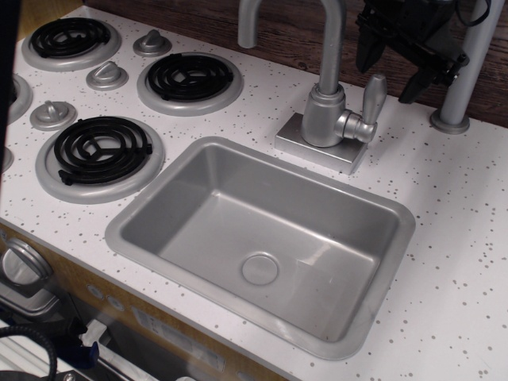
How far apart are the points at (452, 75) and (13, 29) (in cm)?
35.8
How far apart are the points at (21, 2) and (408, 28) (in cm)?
33.3
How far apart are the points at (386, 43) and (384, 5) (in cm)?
3.2
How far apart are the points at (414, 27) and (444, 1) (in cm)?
3.6
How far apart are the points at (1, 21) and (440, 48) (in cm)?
34.9
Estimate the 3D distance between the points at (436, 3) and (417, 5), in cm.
2.1
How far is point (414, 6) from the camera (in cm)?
37.5
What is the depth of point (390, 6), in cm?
41.0
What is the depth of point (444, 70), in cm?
40.5
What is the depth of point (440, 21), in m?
0.390
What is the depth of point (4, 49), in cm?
13.2
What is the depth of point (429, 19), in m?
0.373
